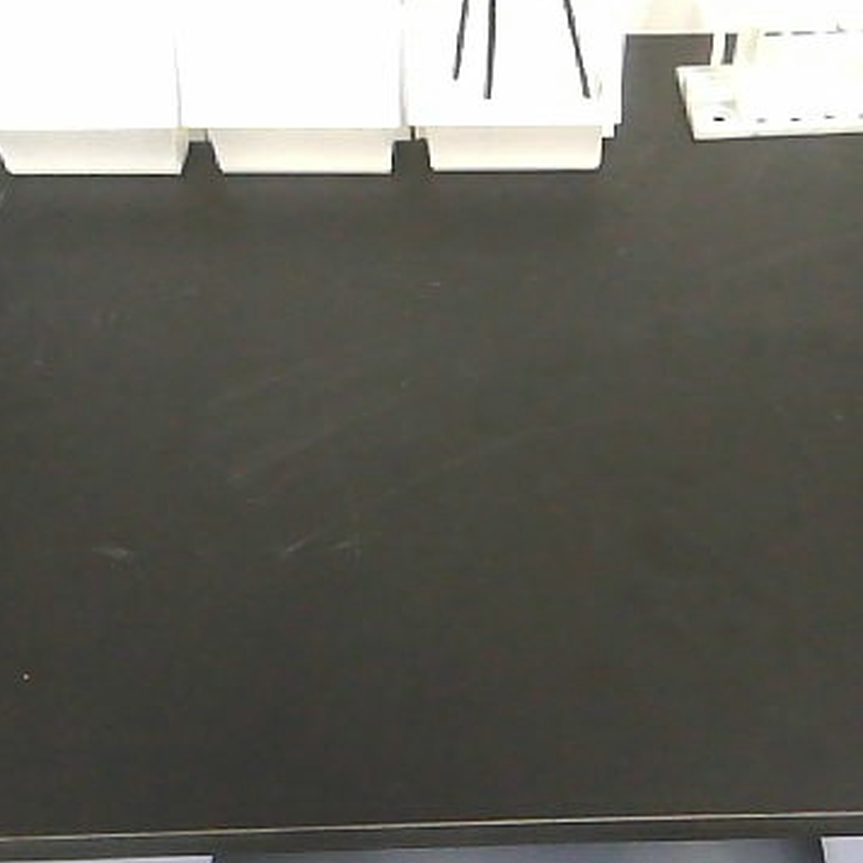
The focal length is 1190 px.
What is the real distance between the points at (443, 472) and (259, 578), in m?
0.127
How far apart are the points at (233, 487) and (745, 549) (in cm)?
29.9
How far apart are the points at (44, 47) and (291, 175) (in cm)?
23.6
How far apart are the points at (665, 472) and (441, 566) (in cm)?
14.9
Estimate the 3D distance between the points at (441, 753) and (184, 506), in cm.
22.9
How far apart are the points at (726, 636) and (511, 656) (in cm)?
11.4
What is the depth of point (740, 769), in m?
0.581
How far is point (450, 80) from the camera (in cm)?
99.3
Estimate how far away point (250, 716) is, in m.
0.603
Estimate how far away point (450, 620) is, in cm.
64.1
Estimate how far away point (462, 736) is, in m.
0.596
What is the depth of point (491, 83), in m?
0.989
